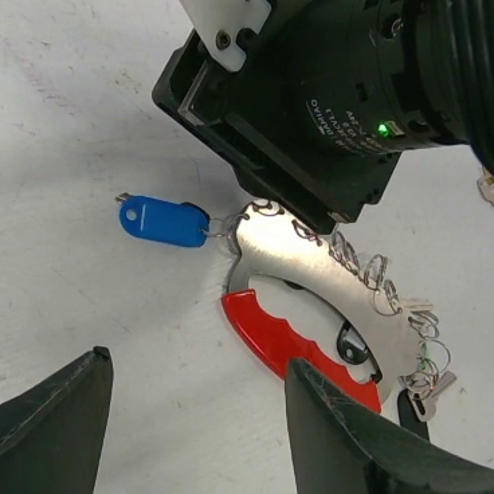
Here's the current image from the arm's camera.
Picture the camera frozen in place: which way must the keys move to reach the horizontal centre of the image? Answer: left
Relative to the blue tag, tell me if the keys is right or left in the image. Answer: right
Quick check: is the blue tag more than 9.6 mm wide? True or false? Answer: true
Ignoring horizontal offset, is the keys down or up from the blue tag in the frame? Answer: down
